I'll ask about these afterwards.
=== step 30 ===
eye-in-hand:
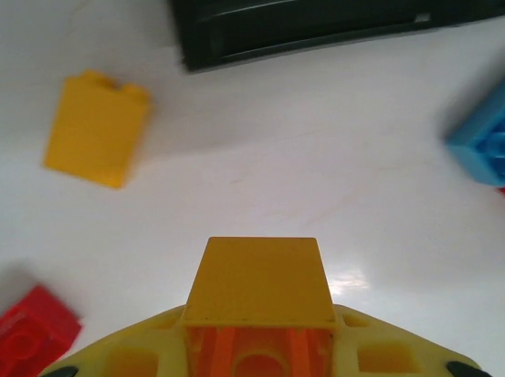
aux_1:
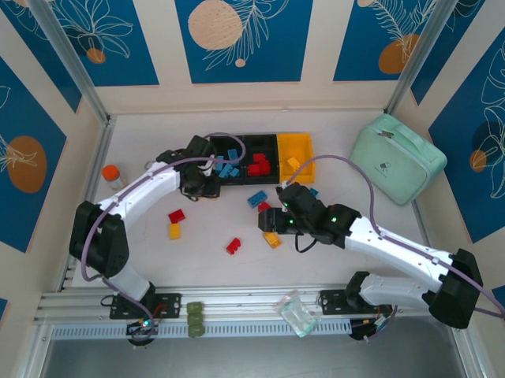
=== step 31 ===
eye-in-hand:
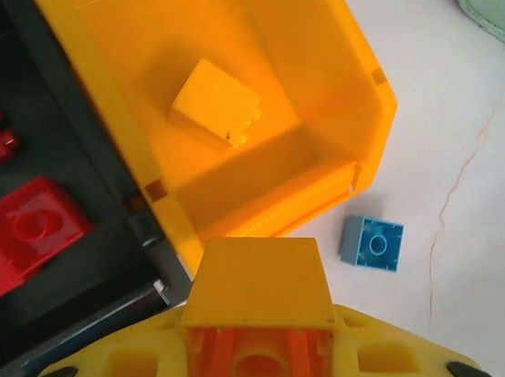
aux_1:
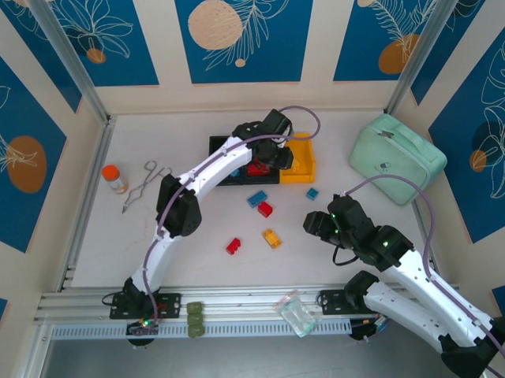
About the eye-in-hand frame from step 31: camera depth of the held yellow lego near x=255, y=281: 7.8 centimeters.
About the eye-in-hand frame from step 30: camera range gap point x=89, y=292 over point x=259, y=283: 11.0 centimeters.
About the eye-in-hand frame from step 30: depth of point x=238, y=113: 18.1 centimeters.
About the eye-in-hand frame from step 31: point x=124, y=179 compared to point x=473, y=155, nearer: Point x=124, y=179.
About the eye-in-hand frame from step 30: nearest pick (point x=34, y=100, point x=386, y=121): Point x=34, y=100.
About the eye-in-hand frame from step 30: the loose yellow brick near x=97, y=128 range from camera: 14.2 centimeters.
